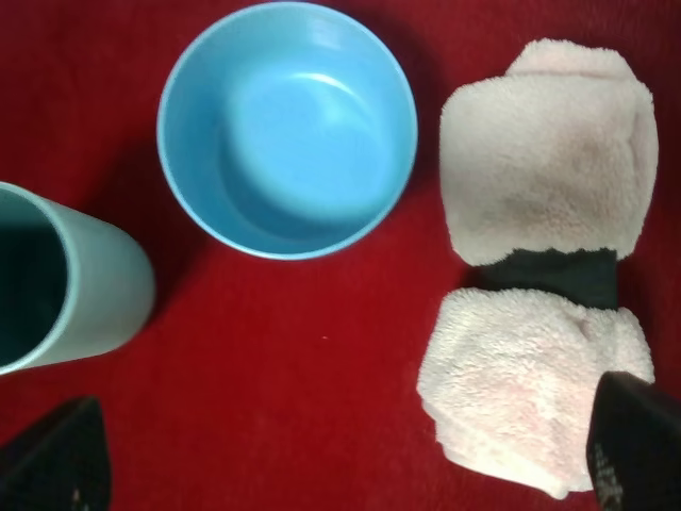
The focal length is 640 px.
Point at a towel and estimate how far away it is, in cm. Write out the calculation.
Pixel: (516, 359)
Endpoints: (503, 478), (562, 297)
Size in the image = sqrt((562 - 503)^2 + (478 - 297)^2) = 190 px
Real size: about 8.1 cm
Depth = focal length * real size / size in the image = 640 * 8.1 / 190 = 27.3 cm
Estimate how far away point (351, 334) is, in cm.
32.4
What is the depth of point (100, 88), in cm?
35.5
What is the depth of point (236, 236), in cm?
29.6
